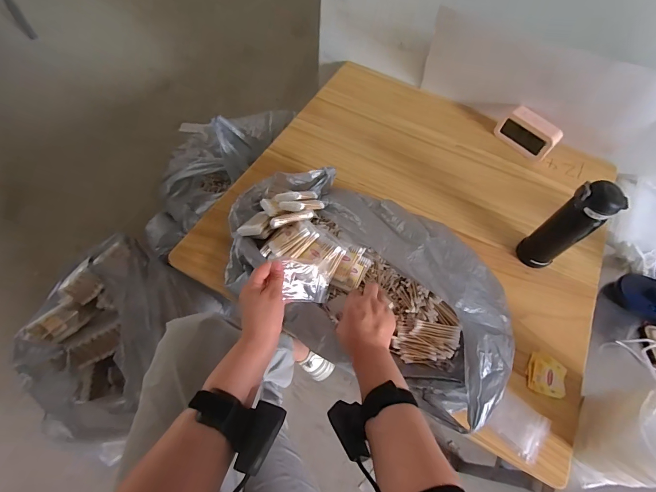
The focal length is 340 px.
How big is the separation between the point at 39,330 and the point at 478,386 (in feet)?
3.33

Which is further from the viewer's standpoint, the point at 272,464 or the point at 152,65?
the point at 152,65

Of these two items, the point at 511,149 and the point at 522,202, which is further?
the point at 511,149

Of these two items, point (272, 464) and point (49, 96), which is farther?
point (49, 96)

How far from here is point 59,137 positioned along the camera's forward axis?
5.579 ft

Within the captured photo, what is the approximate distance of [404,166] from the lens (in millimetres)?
835

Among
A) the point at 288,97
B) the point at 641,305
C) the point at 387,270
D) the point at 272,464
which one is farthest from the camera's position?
the point at 288,97

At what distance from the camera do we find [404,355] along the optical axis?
555mm

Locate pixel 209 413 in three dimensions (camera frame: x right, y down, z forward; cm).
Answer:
(-12.7, 17.8, 36.1)

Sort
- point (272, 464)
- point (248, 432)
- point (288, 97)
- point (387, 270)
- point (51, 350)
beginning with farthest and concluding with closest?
point (288, 97)
point (51, 350)
point (387, 270)
point (272, 464)
point (248, 432)

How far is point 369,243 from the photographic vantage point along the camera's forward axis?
23.26 inches

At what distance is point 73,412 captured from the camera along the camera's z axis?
699 mm

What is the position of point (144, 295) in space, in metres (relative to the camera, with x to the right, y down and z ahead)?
(-0.457, 0.122, 0.844)

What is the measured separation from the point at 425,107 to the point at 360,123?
0.19 metres

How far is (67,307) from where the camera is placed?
89.4 cm

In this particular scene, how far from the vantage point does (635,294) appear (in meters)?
0.74

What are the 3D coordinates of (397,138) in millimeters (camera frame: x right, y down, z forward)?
(181, -280, 882)

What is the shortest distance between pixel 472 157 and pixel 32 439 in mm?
1625

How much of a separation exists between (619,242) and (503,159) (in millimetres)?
316

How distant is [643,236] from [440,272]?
618 millimetres

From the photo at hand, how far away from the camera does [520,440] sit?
54.2cm

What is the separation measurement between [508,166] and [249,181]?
2.070 ft

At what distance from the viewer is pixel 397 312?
59.5 cm
